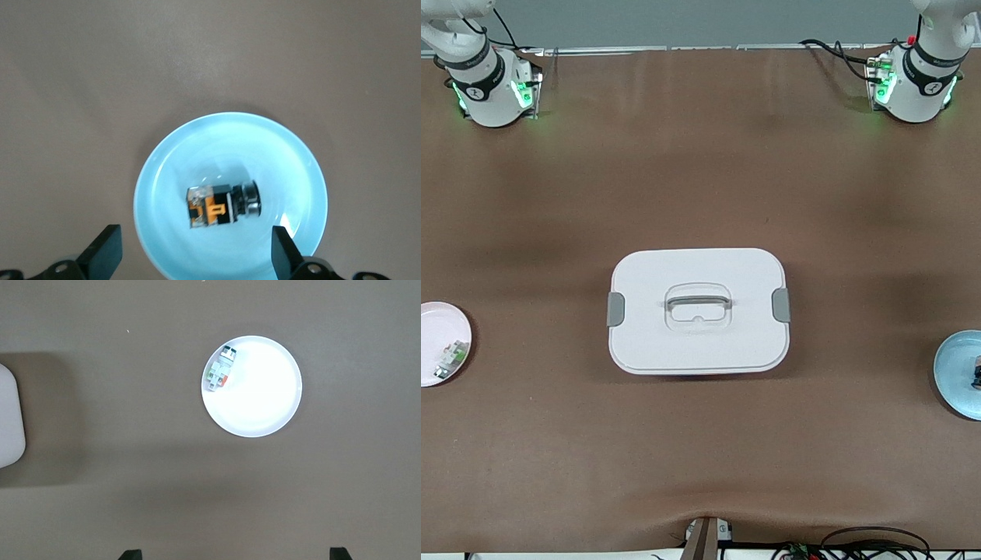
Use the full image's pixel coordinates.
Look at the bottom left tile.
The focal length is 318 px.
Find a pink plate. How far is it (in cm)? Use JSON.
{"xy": [264, 402], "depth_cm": 59.7}
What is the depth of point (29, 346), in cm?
58.9
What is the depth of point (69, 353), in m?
0.591
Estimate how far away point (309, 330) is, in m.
0.582
